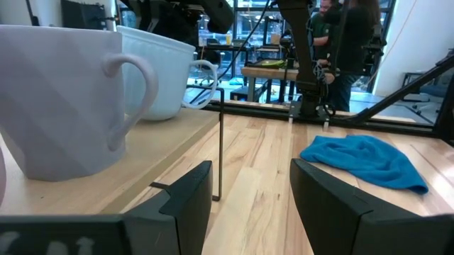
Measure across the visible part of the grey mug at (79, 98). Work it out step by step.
True span ≈ 10.0 cm
Opposite edges: (79, 29), (79, 177)
Span in pixels = 177 - 29 = 148 px
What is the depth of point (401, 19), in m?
3.707
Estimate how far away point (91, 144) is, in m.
0.161
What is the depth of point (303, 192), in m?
0.090
